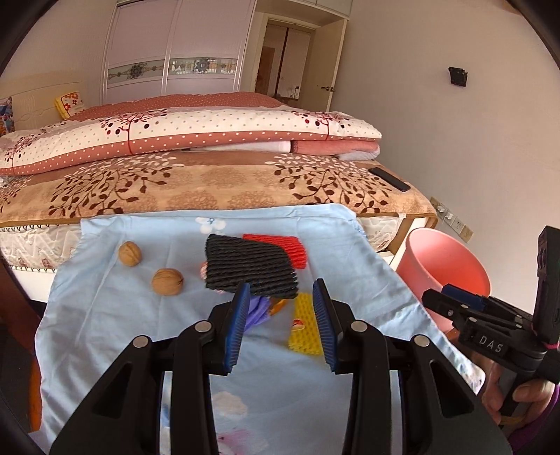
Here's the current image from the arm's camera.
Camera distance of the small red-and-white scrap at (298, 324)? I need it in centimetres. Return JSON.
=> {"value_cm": 21.7}
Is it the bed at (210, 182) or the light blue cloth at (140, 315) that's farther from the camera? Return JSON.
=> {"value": "bed"}
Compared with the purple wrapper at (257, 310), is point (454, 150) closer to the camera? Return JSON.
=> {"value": false}
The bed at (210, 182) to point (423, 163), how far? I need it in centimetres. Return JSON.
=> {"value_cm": 154.6}
